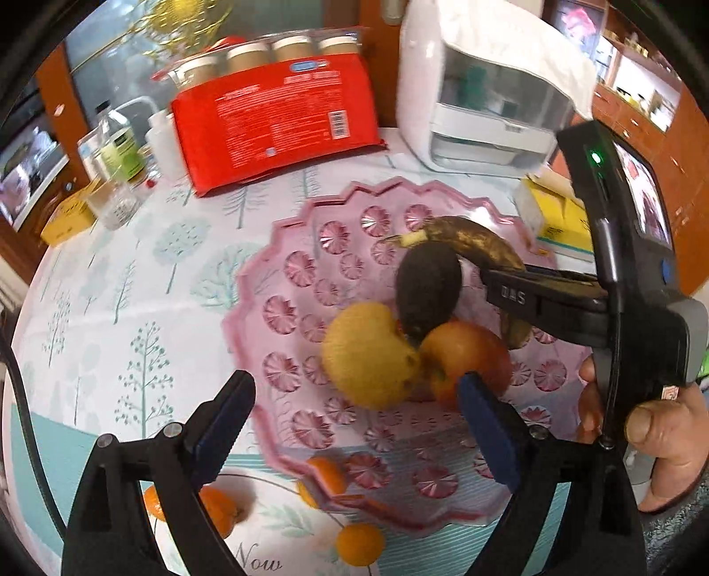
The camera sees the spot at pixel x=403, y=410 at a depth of 0.194 meters.
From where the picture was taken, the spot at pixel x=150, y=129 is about 0.285 meters away.
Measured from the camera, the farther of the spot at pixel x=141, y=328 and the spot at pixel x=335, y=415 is the spot at pixel x=141, y=328.
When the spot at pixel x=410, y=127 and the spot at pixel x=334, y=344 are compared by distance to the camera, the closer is the spot at pixel x=334, y=344.
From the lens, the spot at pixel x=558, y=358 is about 0.171 meters away.
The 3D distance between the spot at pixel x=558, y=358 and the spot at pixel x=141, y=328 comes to 0.397 meters.
